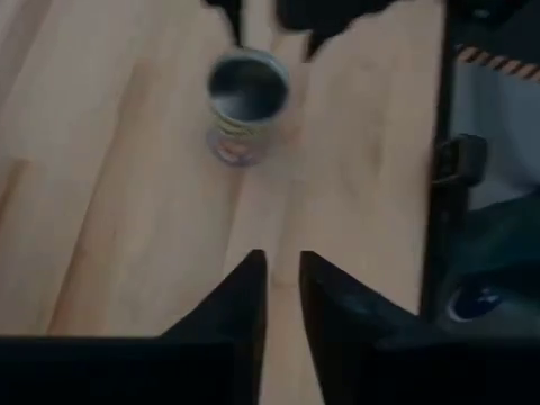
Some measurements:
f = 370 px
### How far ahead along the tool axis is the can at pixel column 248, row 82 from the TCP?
22cm

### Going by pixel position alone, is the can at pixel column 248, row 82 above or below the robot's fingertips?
Above

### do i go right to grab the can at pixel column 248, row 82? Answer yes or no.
No

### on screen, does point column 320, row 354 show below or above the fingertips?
Below

